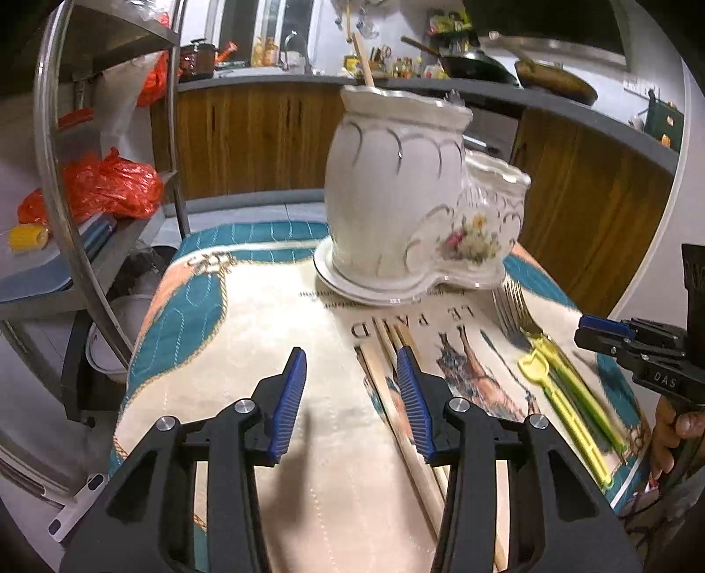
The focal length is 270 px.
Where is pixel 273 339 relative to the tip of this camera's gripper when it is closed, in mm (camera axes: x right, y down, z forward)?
(-50, -2, 41)

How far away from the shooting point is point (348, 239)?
0.17m

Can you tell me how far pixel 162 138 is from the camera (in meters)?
1.02

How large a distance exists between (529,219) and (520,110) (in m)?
0.28

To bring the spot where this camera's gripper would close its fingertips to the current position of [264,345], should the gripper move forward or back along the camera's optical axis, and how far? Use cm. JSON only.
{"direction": "forward", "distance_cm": 3.6}

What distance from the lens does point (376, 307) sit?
209 millimetres

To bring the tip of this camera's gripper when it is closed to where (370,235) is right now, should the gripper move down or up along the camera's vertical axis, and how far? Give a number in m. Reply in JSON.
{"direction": "up", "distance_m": 0.067}

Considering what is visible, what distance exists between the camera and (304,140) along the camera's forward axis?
1.33 metres

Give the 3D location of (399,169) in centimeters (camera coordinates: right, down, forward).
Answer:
(2.6, -6.3, 13.2)

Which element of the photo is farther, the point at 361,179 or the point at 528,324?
the point at 528,324

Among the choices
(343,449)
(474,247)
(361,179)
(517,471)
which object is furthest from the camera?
(474,247)

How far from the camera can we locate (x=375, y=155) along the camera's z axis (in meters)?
0.13

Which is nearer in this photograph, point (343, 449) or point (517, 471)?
point (517, 471)

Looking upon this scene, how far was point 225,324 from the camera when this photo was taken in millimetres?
175

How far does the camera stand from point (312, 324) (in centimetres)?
18.7

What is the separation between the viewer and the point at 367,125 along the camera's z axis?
0.13m

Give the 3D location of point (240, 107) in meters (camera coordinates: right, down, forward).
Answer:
(-0.561, -0.934, 1.088)

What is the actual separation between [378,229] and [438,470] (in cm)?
14.0

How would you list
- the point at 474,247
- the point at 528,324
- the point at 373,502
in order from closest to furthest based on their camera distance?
the point at 373,502
the point at 474,247
the point at 528,324

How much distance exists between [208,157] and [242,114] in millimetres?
296

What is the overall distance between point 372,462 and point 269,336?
103 mm

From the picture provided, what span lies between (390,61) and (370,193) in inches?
74.74

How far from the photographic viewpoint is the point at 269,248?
241 mm

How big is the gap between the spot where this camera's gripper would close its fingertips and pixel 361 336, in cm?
5.5

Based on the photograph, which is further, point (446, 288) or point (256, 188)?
point (256, 188)

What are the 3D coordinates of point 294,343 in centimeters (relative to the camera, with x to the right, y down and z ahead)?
(-3.6, 3.5, 17.2)

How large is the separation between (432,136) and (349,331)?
13.5 centimetres
